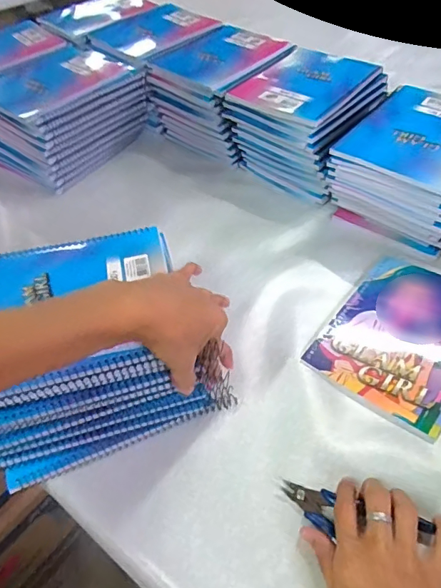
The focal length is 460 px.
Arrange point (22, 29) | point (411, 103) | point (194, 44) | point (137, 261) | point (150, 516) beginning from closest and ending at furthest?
point (150, 516), point (137, 261), point (411, 103), point (194, 44), point (22, 29)

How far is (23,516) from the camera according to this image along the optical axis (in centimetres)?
83.1

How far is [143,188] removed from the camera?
0.73m

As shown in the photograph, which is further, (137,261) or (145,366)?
(137,261)

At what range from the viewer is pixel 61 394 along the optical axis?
0.39 m

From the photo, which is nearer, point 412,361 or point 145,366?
point 145,366

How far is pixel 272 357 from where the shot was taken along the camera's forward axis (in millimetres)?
499

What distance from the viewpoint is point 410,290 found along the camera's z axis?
532mm

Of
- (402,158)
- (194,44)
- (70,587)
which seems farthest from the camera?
(70,587)

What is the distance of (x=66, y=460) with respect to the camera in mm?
423

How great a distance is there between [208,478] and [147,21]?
0.84 metres

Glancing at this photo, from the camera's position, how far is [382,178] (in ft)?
1.80

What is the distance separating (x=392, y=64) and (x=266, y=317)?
763mm

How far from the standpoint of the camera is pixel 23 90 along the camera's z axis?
732 millimetres

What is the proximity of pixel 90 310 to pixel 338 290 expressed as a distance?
34.1 cm

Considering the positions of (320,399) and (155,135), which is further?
(155,135)

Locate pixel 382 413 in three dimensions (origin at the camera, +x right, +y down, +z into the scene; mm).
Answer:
(156, 115, 444)

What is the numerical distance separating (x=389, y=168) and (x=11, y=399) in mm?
468

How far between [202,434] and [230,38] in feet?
2.22

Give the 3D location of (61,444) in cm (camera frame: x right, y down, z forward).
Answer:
(-14.3, 13.5, 41.6)

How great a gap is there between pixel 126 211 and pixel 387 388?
44.7 centimetres

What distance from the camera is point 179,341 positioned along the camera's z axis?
35.0cm

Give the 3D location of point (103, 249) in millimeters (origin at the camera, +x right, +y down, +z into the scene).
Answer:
(-118, -45, 467)
